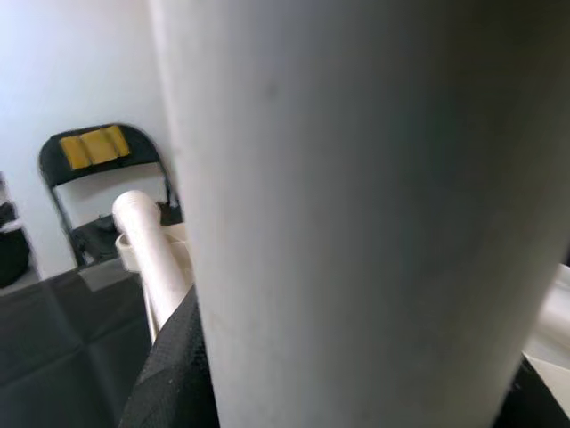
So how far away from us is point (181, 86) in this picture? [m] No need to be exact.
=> 0.05
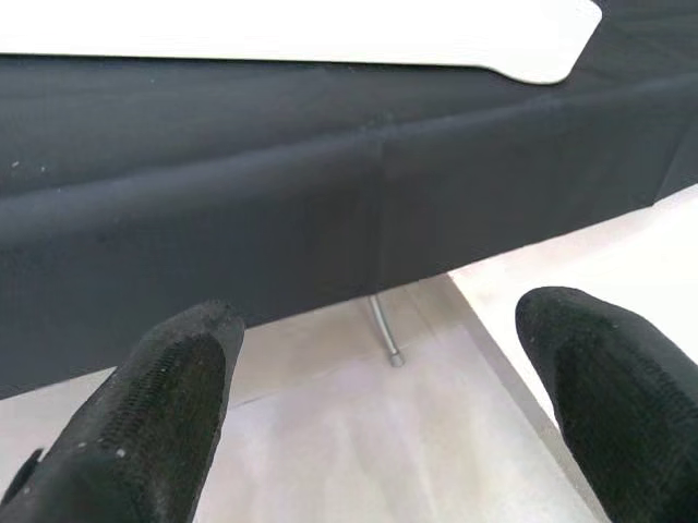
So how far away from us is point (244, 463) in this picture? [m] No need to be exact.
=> 0.77
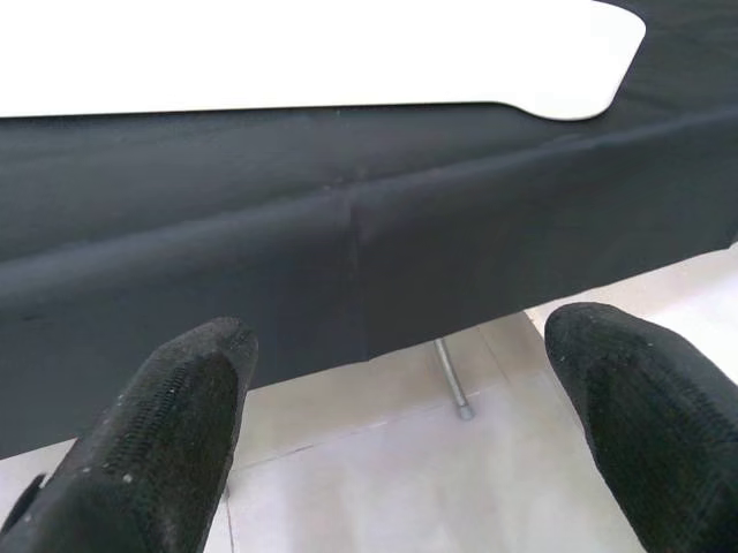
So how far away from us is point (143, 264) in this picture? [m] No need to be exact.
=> 0.19
